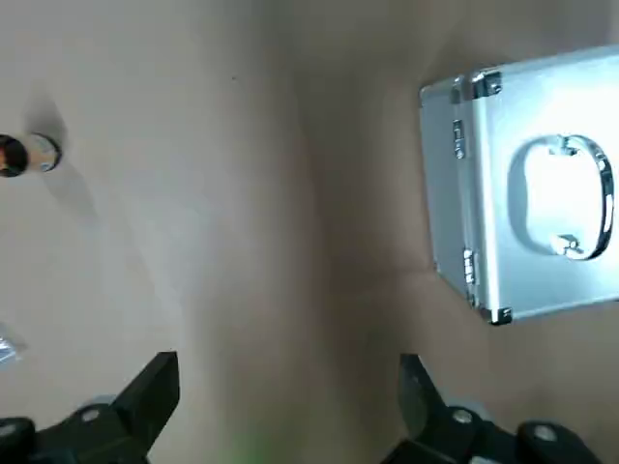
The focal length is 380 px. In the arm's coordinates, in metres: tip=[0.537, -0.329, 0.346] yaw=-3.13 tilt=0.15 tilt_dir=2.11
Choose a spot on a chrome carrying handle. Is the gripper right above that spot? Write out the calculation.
Chrome carrying handle: pixel (566, 246)
Spot straight below the gripper: (288, 208)
Offset right in the picture ≈ 0.260 m
Offset up in the picture ≈ -0.010 m
Picture right, in the arm's axes = (cos(yaw), sin(yaw)) = (cos(-3.13), sin(-3.13)) = (-1.000, -0.012)
Picture up, in the arm's axes = (-sin(yaw), cos(yaw)) = (0.012, -1.000)
Move = offset right × picture right + offset up × picture up = 0.260 × (-1.000, -0.012) + (-0.010) × (0.012, -1.000) = (-0.260, 0.007) m
Goal = tip + move = (0.537, -0.329) + (-0.260, 0.007) = (0.277, -0.322) m
Distance to move = √((-0.260)² + 0.007²) = 0.260 m
Lined up (within 0.02 m)? 0.260 ≥ 0.02, so no
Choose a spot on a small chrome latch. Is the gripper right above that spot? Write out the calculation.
Small chrome latch: pixel (458, 134)
Spot straight below the gripper: (288, 208)
Offset right in the picture ≈ 0.165 m
Offset up in the picture ≈ 0.092 m
Picture right, in the arm's axes = (cos(yaw), sin(yaw)) = (cos(-3.13), sin(-3.13)) = (-1.000, -0.012)
Picture up, in the arm's axes = (-sin(yaw), cos(yaw)) = (0.012, -1.000)
Move = offset right × picture right + offset up × picture up = 0.165 × (-1.000, -0.012) + 0.092 × (0.012, -1.000) = (-0.164, -0.094) m
Goal = tip + move = (0.537, -0.329) + (-0.164, -0.094) = (0.373, -0.423) m
Distance to move = √((-0.164)² + (-0.094)²) = 0.189 m
Lined up (within 0.02 m)? 0.189 ≥ 0.02, so no
